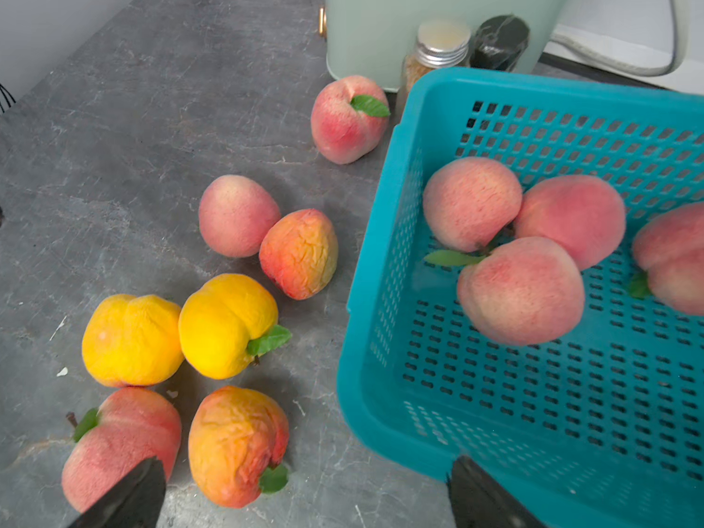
Seen from the wrist camera, the orange-red peach at (237, 446) is offset from the fingertips by 4.6 cm left.
To point right at the orange-red peach at (237, 446), the image-frame shift for the gripper is down.
The axial distance from the jaws to the orange-red peach at (237, 446) is 6.9 cm.
